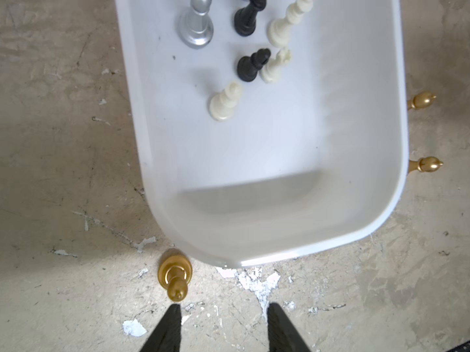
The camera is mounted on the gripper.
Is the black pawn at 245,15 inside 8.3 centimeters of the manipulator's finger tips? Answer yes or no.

No

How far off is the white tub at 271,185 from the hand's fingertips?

Approximately 11.4 centimeters

